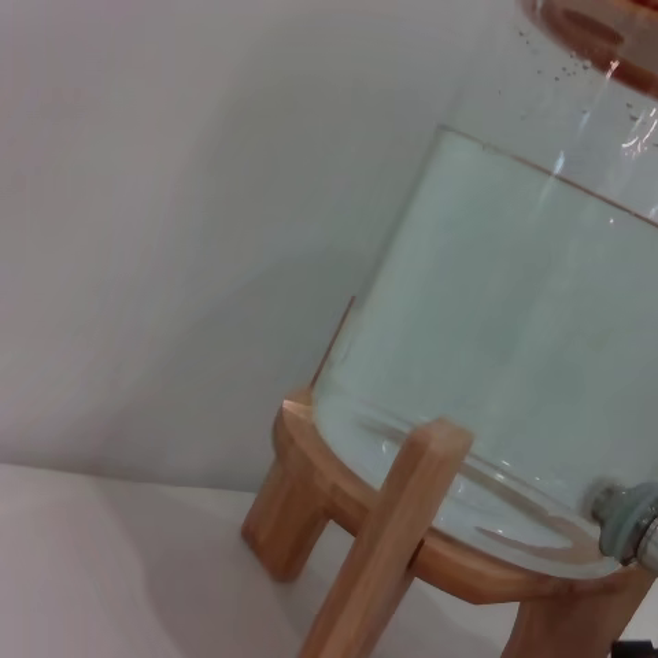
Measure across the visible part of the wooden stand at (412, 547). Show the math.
Real span ≈ 18.9 cm
Edge pixels: (250, 512), (642, 598)
Span in pixels = √((642 − 250)² + (598 − 512)²) = 401 px
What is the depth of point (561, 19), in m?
0.264
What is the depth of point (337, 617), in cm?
24.8
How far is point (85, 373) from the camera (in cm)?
39.3
